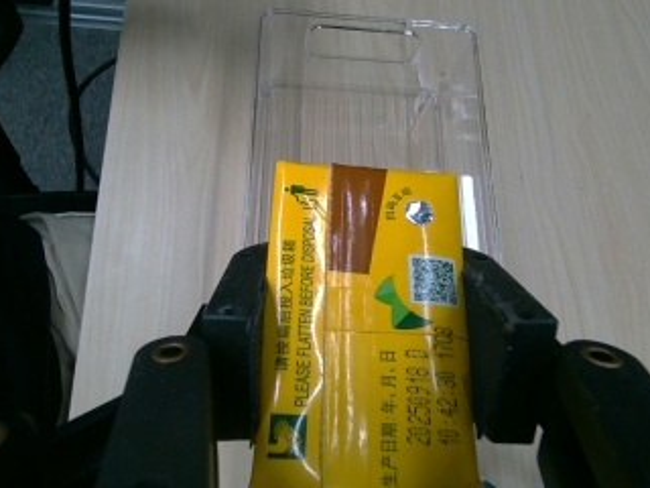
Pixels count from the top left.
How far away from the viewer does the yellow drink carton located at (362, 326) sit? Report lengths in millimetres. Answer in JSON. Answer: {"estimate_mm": 72}
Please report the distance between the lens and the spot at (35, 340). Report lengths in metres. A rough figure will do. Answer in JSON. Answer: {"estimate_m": 0.37}
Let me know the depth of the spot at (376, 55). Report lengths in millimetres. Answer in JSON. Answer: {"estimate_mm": 406}
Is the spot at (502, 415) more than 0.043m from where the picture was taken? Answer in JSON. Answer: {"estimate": true}
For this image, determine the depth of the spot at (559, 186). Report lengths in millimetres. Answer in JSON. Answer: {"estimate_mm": 381}
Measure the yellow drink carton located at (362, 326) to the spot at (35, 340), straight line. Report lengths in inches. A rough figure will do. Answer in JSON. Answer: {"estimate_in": 16}
